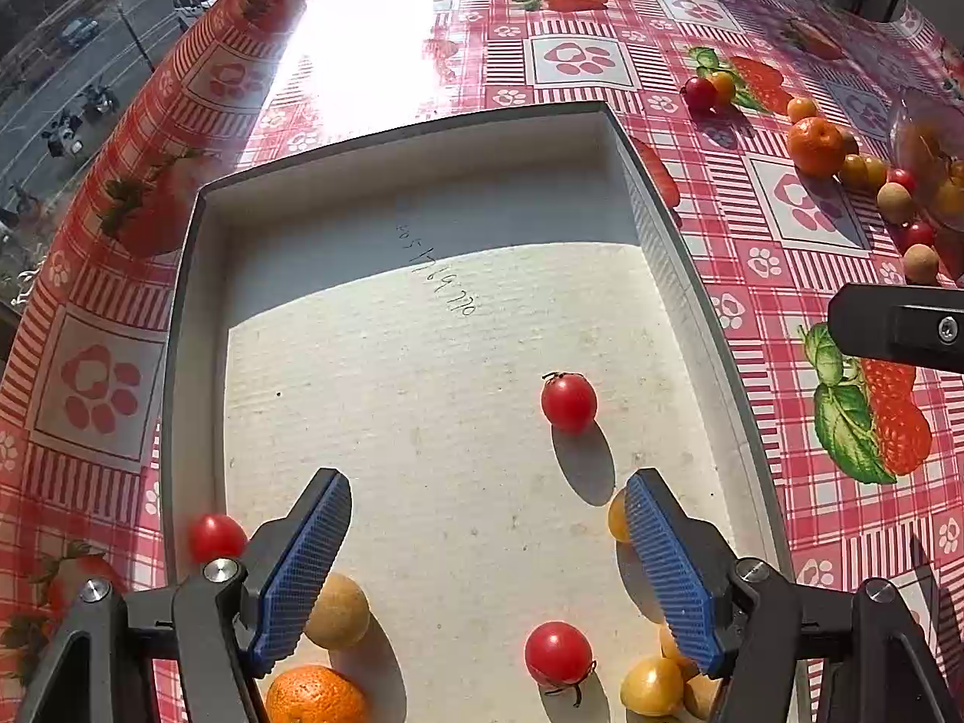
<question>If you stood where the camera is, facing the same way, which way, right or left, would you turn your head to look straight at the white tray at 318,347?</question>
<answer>Left.</answer>
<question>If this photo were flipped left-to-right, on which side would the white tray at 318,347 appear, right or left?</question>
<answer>Right.</answer>
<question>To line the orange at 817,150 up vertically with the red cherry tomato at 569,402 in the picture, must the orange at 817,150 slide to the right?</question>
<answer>No.</answer>
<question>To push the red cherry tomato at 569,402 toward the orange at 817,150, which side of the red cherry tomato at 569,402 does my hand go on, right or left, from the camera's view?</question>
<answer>Left.</answer>
